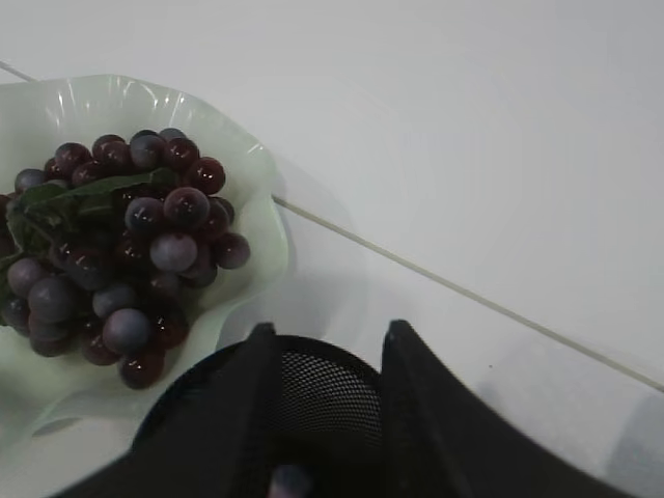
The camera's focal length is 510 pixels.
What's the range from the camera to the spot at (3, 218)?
The camera is 27.7 cm from the spot at (3, 218).
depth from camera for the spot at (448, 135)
It's 38.7 cm away.
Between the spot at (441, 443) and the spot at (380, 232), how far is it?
They're about 25.4 cm apart.
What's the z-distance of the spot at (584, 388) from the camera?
Around 26.8 cm.
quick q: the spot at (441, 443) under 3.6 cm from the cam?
no
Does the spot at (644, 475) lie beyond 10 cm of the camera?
yes
